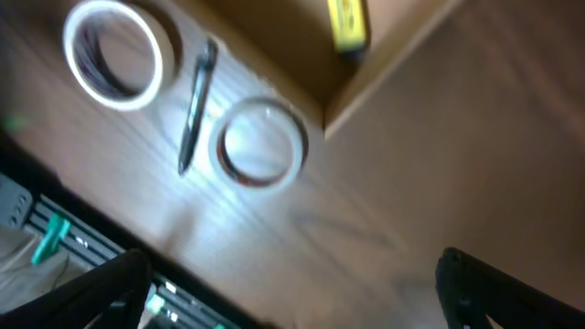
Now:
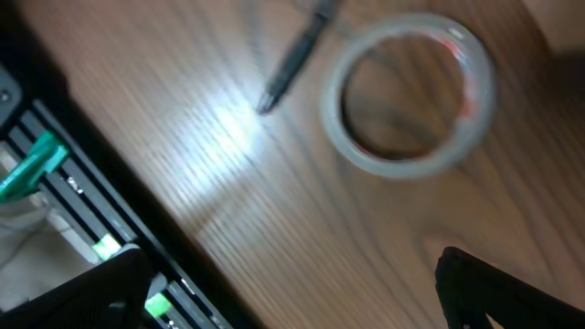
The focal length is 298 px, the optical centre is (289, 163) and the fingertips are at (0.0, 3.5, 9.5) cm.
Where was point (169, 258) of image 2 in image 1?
[154, 270]
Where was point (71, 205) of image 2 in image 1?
[84, 254]
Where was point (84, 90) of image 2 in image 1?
[70, 180]
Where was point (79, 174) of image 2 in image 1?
[83, 234]
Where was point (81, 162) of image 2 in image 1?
[81, 226]
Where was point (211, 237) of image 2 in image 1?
[179, 253]
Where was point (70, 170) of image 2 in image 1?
[76, 233]
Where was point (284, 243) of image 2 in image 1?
[223, 246]
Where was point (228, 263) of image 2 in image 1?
[194, 266]
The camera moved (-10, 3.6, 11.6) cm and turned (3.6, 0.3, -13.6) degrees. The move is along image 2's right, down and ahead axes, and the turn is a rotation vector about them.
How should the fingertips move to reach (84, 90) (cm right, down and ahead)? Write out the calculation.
Same point in image 1: (70, 180)
Lens distortion: small
Without the rotation = (70, 180) rotated by (-3.6, -0.3, 13.6) degrees = (68, 146)
Shift in y = 146 - 90 = 56 px
Pixels from centre = 146 - 163 = -17 px
Depth = (focal length · move down - pixels from centre · move ahead) / shift = (298 · 3.6 - (-17) · 11.6) / 56 = (1072.8 - (-197.2)) / 56 = 1270 / 56 = 22.7 cm
Right of the camera ≈ -15.9 cm
Down from the camera ≈ -5.7 cm
Offset = (right, down, depth) - fingertips = (-15.9, -5.7, 22.7) - (0.0, 3.5, 9.5) = (-15.9, -9.2, 13.2) cm
Would closing now pinch that exact spot? no
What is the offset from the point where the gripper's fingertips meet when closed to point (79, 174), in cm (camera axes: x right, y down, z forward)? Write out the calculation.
Same point in image 1: (83, 234)
Lens distortion: small
Without the rotation = (83, 234) rotated by (-3.6, -0.3, 13.6) degrees = (65, 202)
Shift in y = 202 - 174 = 28 px
Pixels from centre = 202 - 163 = 39 px
Depth = (focal length · move down - pixels from centre · move ahead) / shift = (298 · 3.6 - 39 · 11.6) / 28 = (1072.8 - 452.4) / 28 = 620.4 / 28 = 22.2 cm
Right of the camera ≈ -15.9 cm
Down from the camera ≈ 0.8 cm
Offset = (right, down, depth) - fingertips = (-15.9, 0.8, 22.2) - (0.0, 3.5, 9.5) = (-15.9, -2.7, 12.7) cm
Would closing now pinch that exact spot? no
